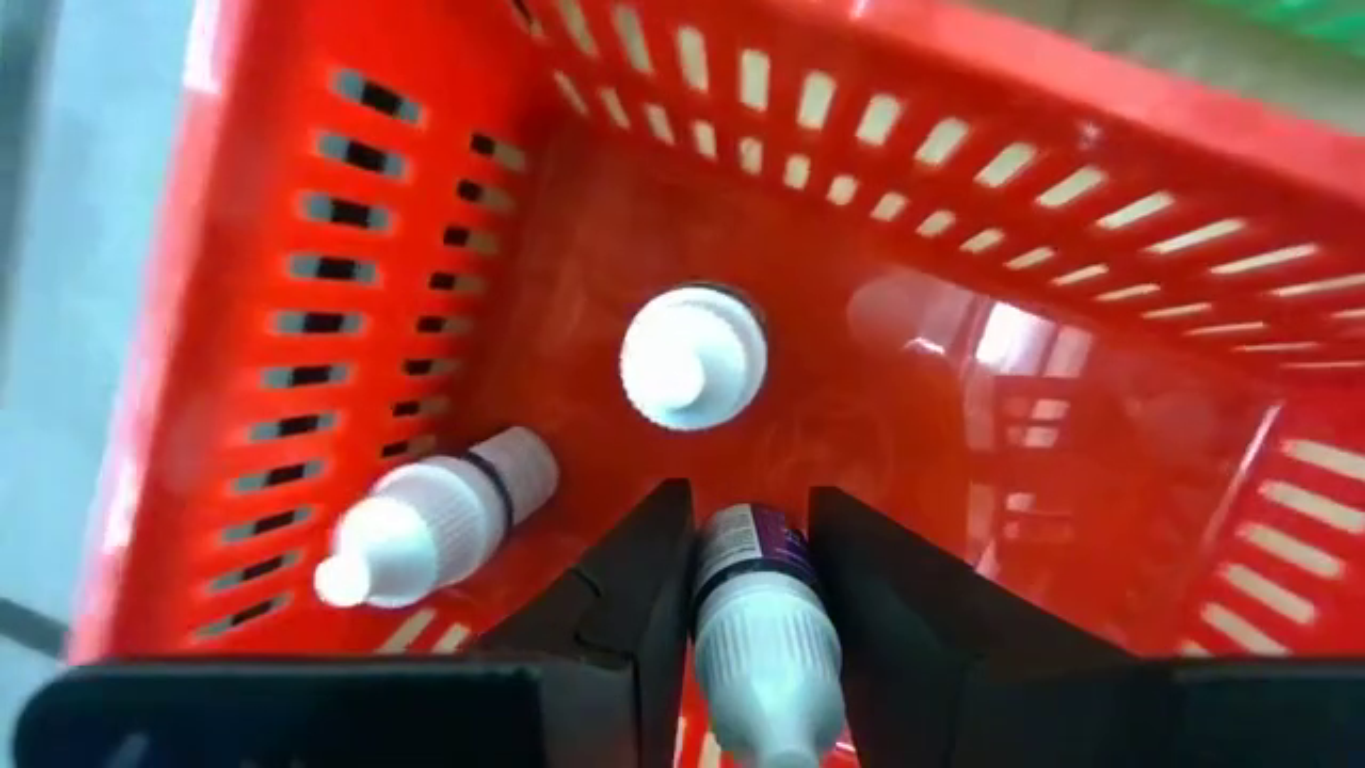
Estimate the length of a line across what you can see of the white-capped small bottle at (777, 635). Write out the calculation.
Physical span ~ 1.6 cm
Opposite edges: (696, 641), (834, 631)
Span in pixels = sqrt((834 - 696)**2 + (641 - 631)**2) = 138 px
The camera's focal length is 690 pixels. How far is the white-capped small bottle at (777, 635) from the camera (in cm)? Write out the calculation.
Distance = focal length * physical span / span in pixels = 690 * 1.6 / 138 = 8.0 cm
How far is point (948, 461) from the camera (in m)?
0.116
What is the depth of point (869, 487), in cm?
11.8
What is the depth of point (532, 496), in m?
0.111
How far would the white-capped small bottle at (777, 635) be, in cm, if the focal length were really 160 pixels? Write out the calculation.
Distance = focal length * physical span / span in pixels = 160 * 1.6 / 138 = 1.9 cm
